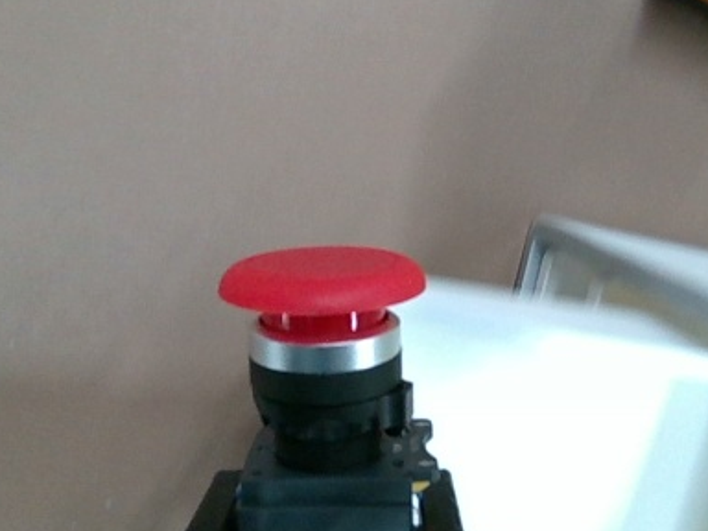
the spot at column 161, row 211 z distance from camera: 15 in
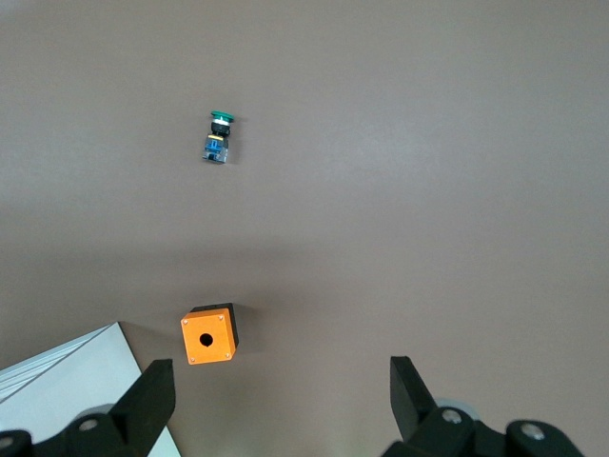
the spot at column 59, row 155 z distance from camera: 25 in
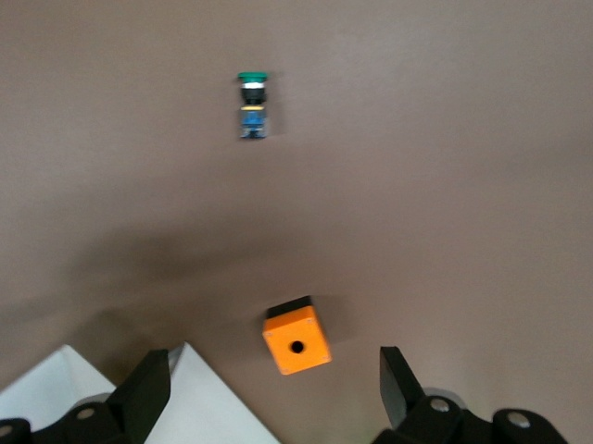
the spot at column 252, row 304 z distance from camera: 22 in
